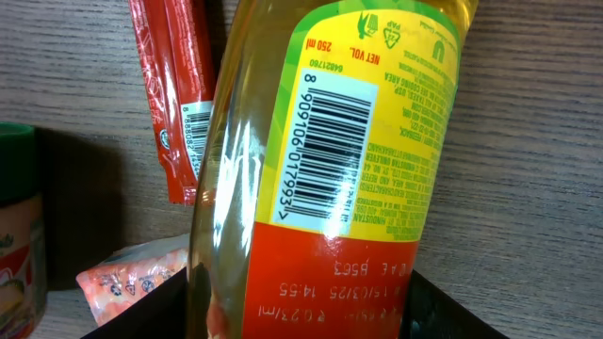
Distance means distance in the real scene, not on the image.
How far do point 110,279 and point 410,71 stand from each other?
0.12 m

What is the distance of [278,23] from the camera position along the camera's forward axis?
2.65 inches

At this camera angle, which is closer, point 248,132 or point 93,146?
point 248,132

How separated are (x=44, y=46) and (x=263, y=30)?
11.6 cm

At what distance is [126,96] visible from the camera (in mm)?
126

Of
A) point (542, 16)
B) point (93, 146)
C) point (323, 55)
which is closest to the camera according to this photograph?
point (323, 55)

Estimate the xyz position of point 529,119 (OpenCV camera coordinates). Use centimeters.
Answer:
(8.4, -1.8, 11.0)

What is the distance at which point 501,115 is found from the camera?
0.11 m

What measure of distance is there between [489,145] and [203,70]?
109mm

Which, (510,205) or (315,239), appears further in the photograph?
(510,205)

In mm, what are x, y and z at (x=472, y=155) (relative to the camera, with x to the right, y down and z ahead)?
(65, -5, 114)

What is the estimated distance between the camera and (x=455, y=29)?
78mm

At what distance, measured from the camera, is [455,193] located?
0.385 feet

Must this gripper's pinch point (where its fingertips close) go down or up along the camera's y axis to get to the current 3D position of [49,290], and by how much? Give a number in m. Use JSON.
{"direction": "down", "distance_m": 0.024}

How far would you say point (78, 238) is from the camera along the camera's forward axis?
0.457 feet

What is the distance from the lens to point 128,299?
0.11m

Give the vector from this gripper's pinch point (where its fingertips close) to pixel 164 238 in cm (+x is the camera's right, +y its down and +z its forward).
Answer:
(-5.9, -0.4, 3.9)

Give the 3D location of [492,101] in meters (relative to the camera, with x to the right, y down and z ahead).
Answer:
(0.071, -0.025, 0.111)

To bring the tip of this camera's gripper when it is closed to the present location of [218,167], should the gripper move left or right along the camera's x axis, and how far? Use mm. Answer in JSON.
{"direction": "left", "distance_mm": 18}

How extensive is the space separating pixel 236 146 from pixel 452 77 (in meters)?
0.06

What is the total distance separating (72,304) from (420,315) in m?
0.16

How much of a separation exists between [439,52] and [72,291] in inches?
7.11

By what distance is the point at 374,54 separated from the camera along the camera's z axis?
6.6 centimetres

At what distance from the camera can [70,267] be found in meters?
0.14

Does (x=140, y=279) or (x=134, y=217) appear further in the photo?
(x=134, y=217)

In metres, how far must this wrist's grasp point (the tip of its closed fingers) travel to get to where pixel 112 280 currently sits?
0.07

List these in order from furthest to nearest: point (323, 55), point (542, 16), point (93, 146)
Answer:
1. point (93, 146)
2. point (542, 16)
3. point (323, 55)
